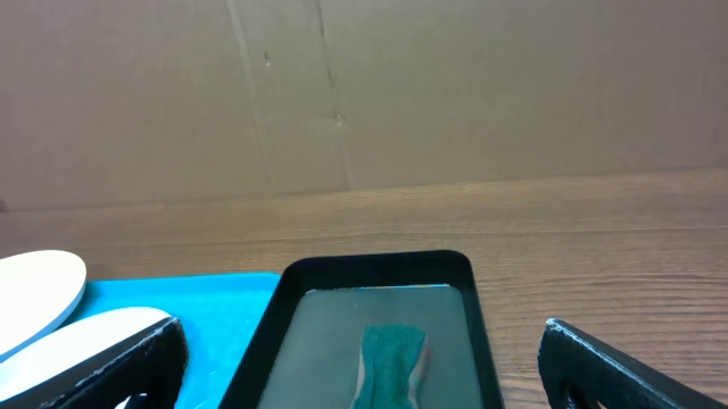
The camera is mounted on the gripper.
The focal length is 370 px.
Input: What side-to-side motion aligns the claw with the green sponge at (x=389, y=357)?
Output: The lateral shift required before the jaws line up with the green sponge at (x=389, y=357) is 2.1 cm right.
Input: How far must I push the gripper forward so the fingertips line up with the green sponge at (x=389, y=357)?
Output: The axial distance from the jaws to the green sponge at (x=389, y=357) is 13.4 cm.
